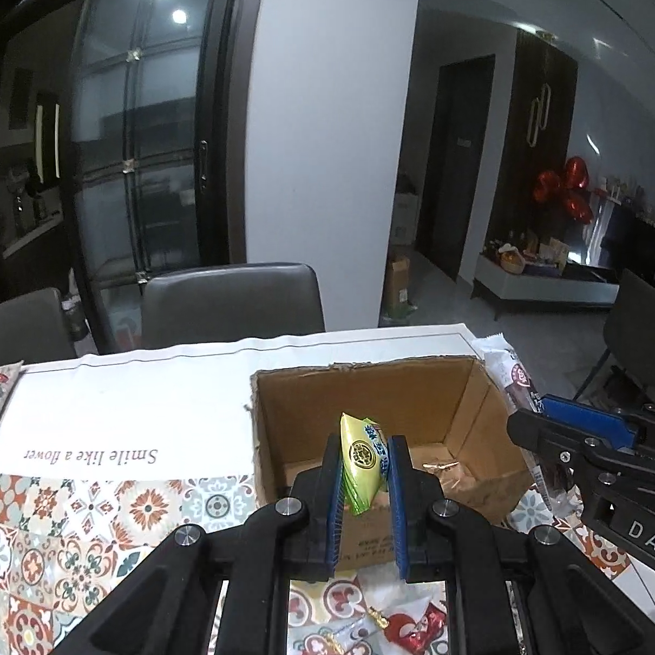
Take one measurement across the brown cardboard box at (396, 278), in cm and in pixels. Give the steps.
Real size ≈ 29.1 cm
Opposite edges: (395, 315), (397, 255)
Size in pixels = √((397 − 395)² + (315 − 255)²) = 60 px
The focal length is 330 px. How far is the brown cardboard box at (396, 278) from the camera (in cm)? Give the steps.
Depth = focal length × real size / size in pixels = 330 × 29.1 / 60 = 160.1 cm
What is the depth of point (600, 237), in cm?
248.1
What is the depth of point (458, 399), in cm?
37.5
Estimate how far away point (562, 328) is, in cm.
234.9
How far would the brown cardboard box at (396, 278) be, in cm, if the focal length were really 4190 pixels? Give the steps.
Depth = focal length × real size / size in pixels = 4190 × 29.1 / 60 = 2032.2 cm
